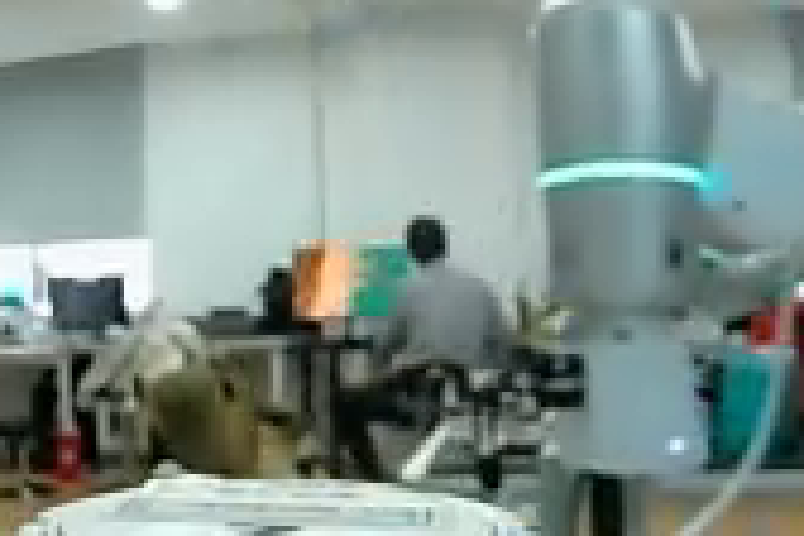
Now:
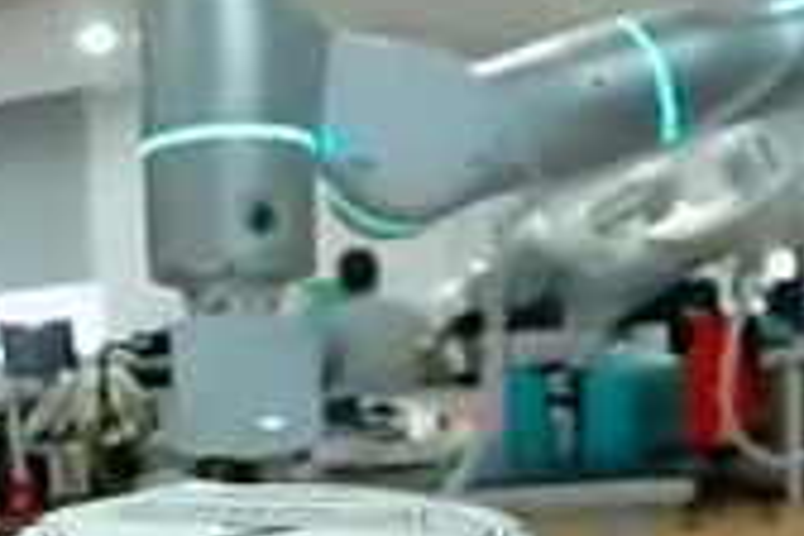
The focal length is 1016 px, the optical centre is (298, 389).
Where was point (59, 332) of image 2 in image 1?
[110, 287]
